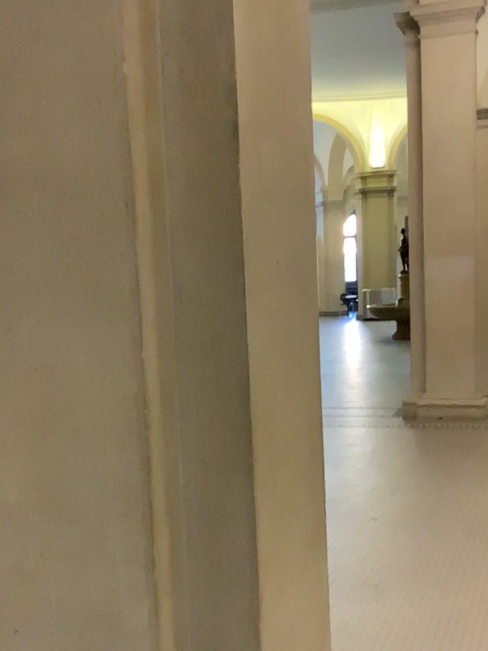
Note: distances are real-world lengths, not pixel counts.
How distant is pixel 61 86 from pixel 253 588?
1.21 metres

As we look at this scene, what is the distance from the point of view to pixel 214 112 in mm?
2053

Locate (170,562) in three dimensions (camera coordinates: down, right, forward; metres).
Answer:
(0.54, -0.17, 2.08)

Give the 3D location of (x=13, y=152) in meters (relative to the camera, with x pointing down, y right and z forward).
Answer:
(-0.37, -0.50, 2.01)

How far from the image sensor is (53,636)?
81.6 inches

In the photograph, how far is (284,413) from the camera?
7.77ft

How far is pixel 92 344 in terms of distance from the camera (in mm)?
1978

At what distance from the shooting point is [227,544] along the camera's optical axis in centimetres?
210

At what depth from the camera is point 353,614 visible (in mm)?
4203

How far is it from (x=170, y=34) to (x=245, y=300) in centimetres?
61

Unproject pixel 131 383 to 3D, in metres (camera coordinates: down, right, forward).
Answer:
(0.13, -0.24, 2.00)

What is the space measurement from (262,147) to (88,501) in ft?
3.12

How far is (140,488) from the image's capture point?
202 centimetres

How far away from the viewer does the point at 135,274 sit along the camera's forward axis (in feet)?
6.63

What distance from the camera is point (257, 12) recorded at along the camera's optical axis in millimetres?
2267
